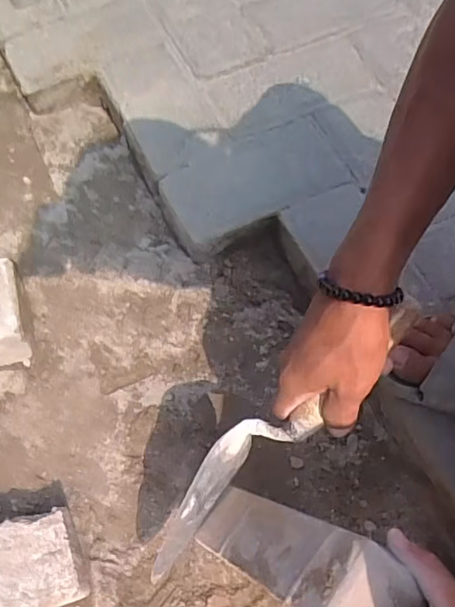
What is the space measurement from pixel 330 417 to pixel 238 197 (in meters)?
0.334

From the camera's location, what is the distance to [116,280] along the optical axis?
660mm

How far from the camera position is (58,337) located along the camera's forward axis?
0.622m

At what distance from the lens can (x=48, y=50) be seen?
2.462 feet

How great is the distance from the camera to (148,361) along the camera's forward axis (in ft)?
2.008

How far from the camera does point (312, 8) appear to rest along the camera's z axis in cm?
81.8

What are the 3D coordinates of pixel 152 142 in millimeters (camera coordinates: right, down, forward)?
(-93, -186, 689)

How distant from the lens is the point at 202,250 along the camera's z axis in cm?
65.1

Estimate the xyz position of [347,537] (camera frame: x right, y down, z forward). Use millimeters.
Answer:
(76, 149, 328)

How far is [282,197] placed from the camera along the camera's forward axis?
0.664 meters

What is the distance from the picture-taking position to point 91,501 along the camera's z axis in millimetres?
520

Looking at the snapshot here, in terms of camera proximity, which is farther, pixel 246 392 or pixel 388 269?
pixel 246 392

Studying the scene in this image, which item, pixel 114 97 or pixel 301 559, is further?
pixel 114 97

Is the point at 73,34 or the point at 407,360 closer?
the point at 407,360

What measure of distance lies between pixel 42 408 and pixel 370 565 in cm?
39.5

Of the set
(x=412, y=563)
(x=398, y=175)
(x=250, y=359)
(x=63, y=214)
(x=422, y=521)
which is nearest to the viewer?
(x=412, y=563)

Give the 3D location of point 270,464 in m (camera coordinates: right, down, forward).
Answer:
(0.045, 0.172, 0.554)

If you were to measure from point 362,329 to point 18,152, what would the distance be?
572 millimetres

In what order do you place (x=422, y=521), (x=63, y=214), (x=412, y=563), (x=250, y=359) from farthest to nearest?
(x=63, y=214), (x=250, y=359), (x=422, y=521), (x=412, y=563)

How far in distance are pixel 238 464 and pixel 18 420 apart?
0.257m

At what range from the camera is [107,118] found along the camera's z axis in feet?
2.542

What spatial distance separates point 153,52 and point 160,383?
17.61 inches

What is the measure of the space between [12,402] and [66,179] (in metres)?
0.314
